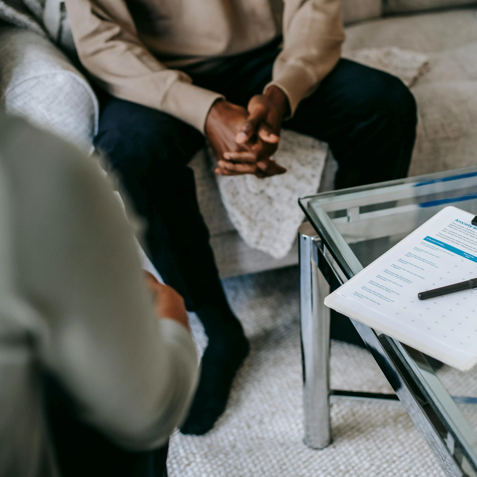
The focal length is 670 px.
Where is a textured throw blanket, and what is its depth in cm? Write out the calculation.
Pixel: (304, 167)
Edge pixels: (242, 237), (403, 51)
Size in the image = sqrt((403 - 242)**2 + (237 - 51)**2) = 246 px
True size ~ 51.1 cm
Distance = focal length * true size / size in the image = 670 * 51.1 / 246 = 139.2 cm
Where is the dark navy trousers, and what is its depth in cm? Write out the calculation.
Pixel: (169, 146)
Edge pixels: (129, 195), (410, 95)
Size in the image = sqrt((410 - 129)**2 + (195 - 95)**2) = 298 px
True size ~ 60.4 cm
Distance = focal length * true size / size in the image = 670 * 60.4 / 298 = 135.8 cm
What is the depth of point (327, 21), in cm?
146.6
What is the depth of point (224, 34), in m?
1.45
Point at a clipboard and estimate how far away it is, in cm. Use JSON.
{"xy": [448, 266], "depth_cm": 91.8}
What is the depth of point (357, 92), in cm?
139.9
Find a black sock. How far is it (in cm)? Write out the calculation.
Pixel: (215, 366)
Edge pixels: (202, 433), (222, 293)
Size in the image = sqrt((222 - 202)**2 + (433 - 293)**2) = 141 px
True size ~ 28.1 cm
Distance = focal length * true size / size in the image = 670 * 28.1 / 141 = 133.5 cm
